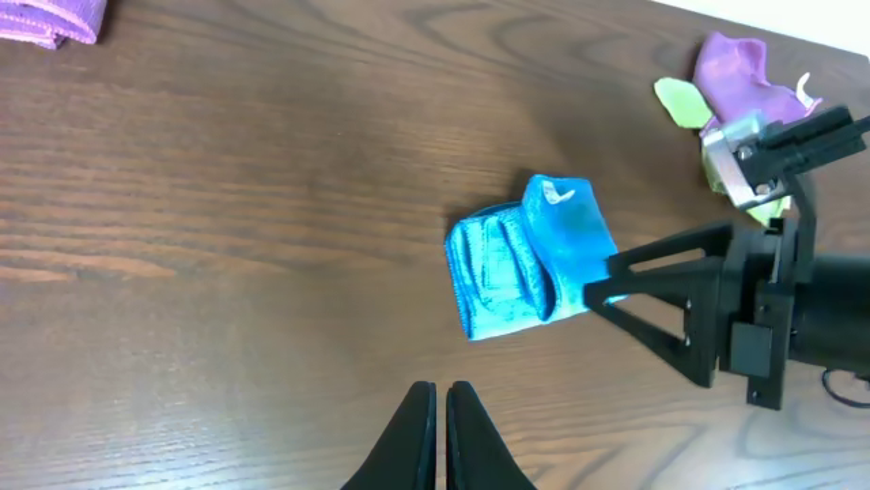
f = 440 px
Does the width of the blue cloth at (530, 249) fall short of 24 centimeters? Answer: yes
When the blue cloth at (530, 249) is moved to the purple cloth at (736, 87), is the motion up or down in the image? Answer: up
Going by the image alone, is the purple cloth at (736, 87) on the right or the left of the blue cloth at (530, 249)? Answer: right
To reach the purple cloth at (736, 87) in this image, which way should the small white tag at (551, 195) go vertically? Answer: up
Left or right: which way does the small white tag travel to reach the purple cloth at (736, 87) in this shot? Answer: right
